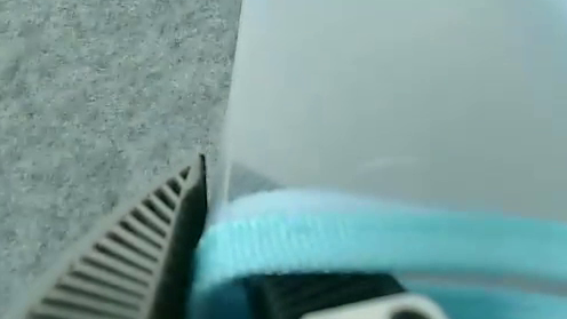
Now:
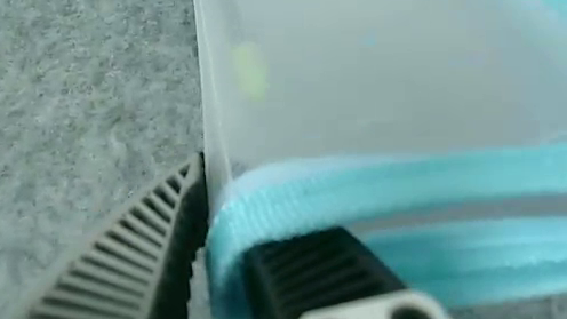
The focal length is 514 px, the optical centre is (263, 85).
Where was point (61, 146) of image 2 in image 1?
[196, 113]
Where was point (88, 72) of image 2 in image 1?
[224, 44]
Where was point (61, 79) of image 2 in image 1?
[198, 48]
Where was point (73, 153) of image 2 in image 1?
[207, 121]
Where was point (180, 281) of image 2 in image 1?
on the gripper
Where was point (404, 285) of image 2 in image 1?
on the gripper
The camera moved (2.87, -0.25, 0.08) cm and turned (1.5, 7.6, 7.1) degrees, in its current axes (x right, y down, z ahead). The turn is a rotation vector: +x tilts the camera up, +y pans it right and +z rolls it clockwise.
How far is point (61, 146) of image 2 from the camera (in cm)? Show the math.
Match in image 1: (196, 113)
Lens distortion: small
Without the rotation = (196, 113) rotated by (-1.5, -7.6, -7.1) degrees = (130, 140)
Parallax in x = 130 - 61 = 69 px
Pixels from centre = 130 - 263 = -133 px
Depth = (focal length × move right - pixels from centre × move ahead) / parallax = (514 × 2.87 - (-133) × 0.08) / 69 = (1475.18 - (-10.64)) / 69 = 1485.82 / 69 = 21.5 cm
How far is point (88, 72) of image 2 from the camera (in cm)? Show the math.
Match in image 1: (224, 44)
Lens distortion: small
Without the rotation = (224, 44) rotated by (-1.5, -7.6, -7.1) degrees = (151, 66)
Parallax in x = 151 - 88 = 63 px
Pixels from centre = 151 - 263 = -112 px
Depth = (focal length × move right - pixels from centre × move ahead) / parallax = (514 × 2.87 - (-112) × 0.08) / 63 = (1475.18 - (-8.96)) / 63 = 1484.14 / 63 = 23.6 cm
